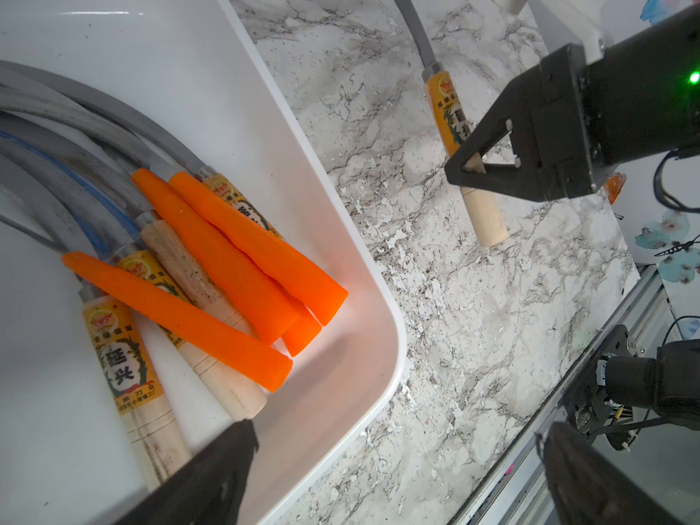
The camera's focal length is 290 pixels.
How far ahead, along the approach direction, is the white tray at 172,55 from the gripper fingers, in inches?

8.9 inches

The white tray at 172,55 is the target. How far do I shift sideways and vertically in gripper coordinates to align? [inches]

7.1 inches to the left, then 4.9 inches up

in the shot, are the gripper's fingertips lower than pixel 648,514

no

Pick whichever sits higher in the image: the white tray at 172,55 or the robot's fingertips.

the white tray at 172,55

